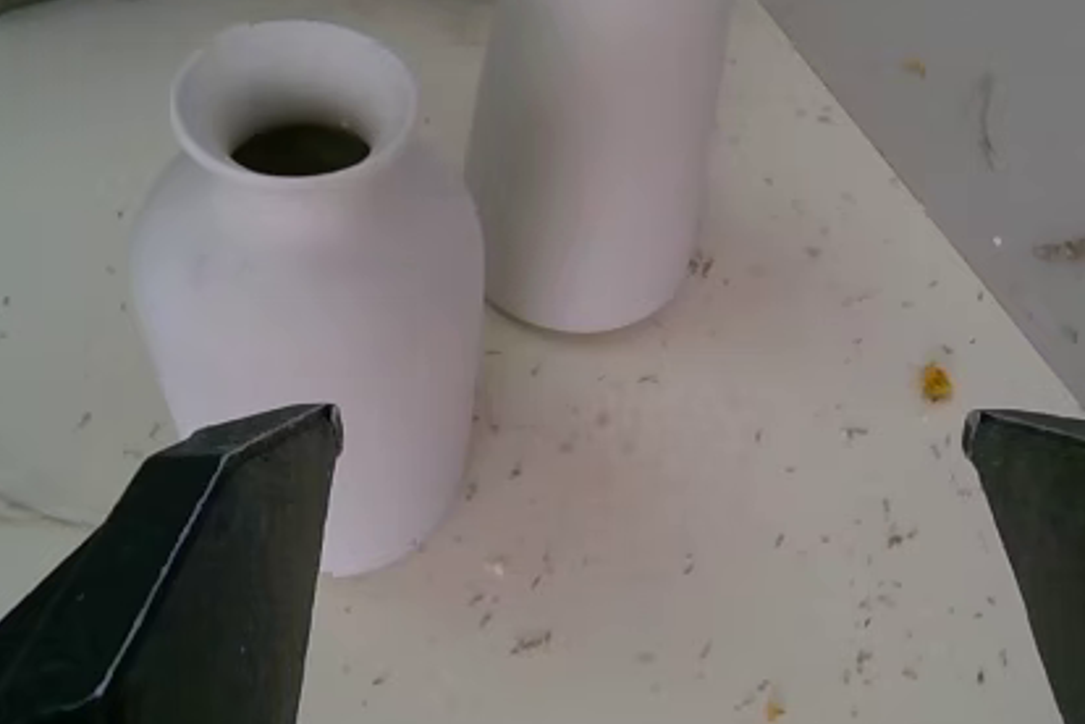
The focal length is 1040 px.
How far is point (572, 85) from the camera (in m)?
0.272
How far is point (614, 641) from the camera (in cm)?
28.7
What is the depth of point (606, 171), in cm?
29.3
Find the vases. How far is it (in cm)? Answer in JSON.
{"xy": [307, 281], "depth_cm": 20.0}
